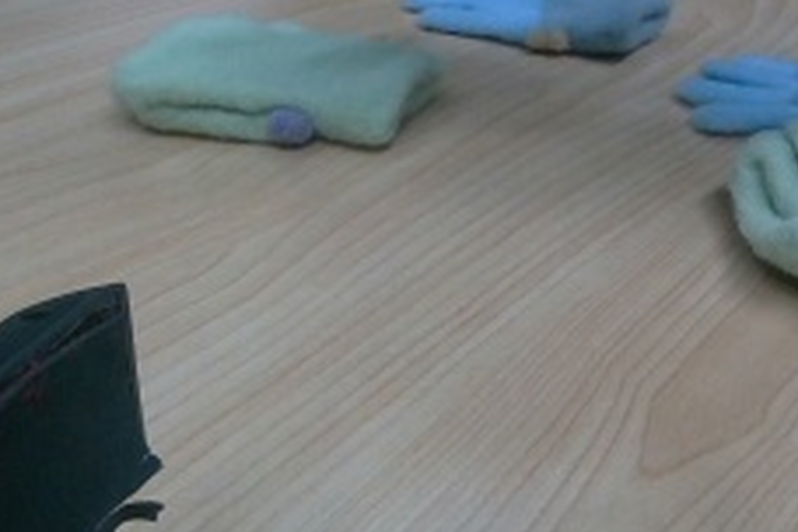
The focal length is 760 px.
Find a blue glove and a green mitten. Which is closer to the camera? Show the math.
Blue glove: pixel (526, 8), depth ≈ 36.1 cm
Green mitten: pixel (243, 78), depth ≈ 27.1 cm
Compare the depths: 27.1 < 36.1
Closer to the camera: green mitten
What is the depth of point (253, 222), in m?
0.235
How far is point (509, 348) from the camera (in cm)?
19.0
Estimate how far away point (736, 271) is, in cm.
21.6
